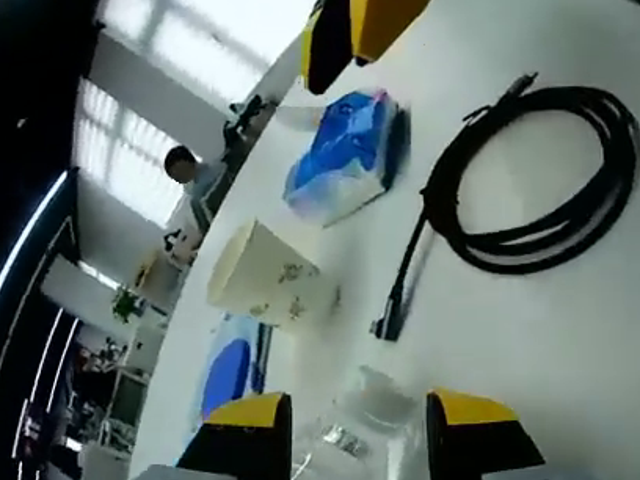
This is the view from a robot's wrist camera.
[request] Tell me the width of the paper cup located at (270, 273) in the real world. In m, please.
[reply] about 0.057 metres
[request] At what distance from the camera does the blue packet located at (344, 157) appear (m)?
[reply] about 0.282 metres
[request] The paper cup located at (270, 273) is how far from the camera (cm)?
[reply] about 21.4 centimetres
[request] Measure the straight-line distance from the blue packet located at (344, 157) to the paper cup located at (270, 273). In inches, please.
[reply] about 4.9 inches
